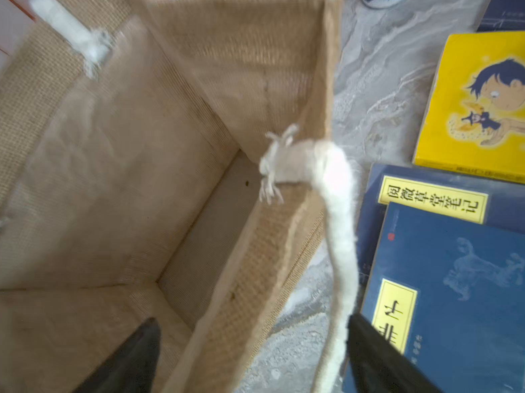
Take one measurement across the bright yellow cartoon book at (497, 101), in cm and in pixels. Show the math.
Actual span ≈ 14.9 cm
Opposite edges: (497, 32), (497, 178)
Apparent span = 178 - 32 = 146 px
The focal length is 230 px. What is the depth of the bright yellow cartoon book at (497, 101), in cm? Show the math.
Distance = focal length × actual span / apparent span = 230 × 14.9 / 146 = 23.5 cm
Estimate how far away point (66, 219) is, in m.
0.189
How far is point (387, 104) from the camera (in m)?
0.288
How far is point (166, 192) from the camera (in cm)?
25.7
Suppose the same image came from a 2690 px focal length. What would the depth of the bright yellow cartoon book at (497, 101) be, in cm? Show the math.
Distance = focal length × actual span / apparent span = 2690 × 14.9 / 146 = 274.5 cm
